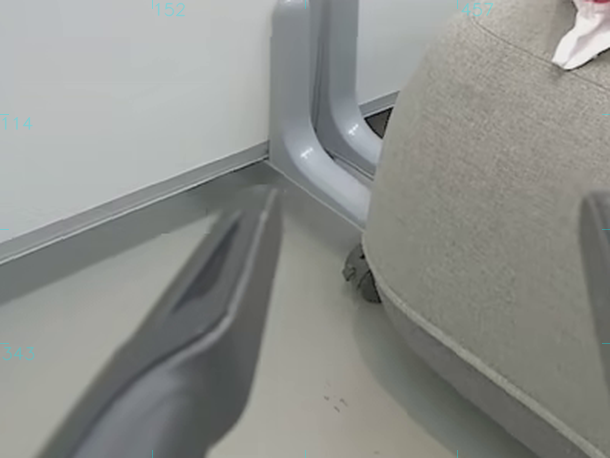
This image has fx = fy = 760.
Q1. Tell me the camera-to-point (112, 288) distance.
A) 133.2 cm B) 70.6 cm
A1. B

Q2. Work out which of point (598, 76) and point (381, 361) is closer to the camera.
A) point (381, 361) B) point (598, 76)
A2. B

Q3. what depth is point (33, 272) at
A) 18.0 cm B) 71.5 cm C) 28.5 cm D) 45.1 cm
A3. B

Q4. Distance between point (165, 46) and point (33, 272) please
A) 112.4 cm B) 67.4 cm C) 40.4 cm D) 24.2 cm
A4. D

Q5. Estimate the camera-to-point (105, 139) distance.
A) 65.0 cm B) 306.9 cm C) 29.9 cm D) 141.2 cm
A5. A

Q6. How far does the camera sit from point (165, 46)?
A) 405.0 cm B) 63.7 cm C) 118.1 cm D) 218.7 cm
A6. B

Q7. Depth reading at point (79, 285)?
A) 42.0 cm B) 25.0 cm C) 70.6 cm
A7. C

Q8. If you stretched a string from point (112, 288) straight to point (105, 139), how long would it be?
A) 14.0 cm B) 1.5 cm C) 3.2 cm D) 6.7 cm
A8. A

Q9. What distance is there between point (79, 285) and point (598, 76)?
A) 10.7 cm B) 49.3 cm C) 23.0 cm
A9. B

